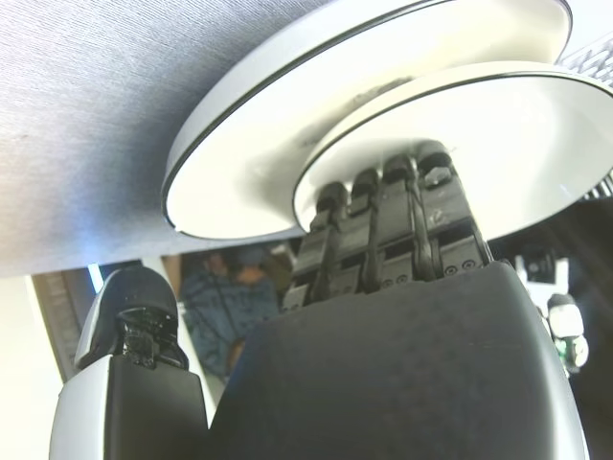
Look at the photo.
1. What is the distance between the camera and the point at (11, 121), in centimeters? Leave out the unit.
9.5
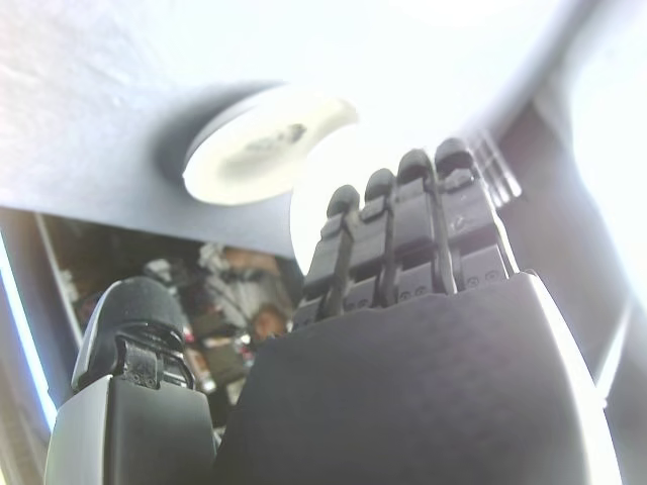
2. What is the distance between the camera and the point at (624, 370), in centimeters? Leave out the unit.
58.9
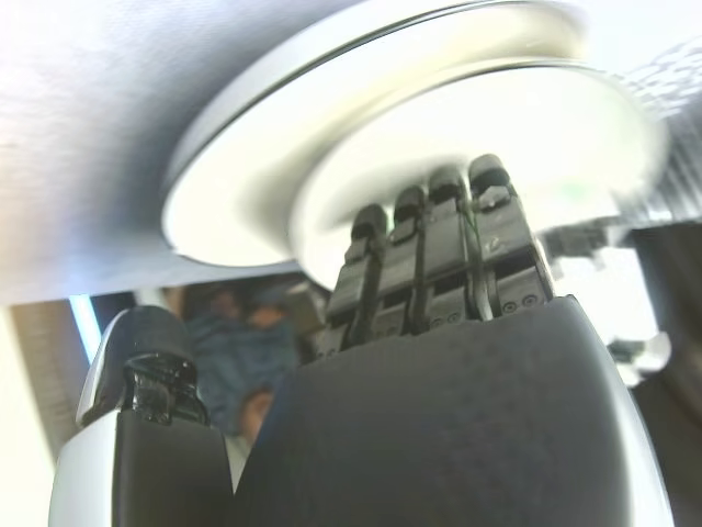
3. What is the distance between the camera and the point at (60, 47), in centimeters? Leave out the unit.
8.9
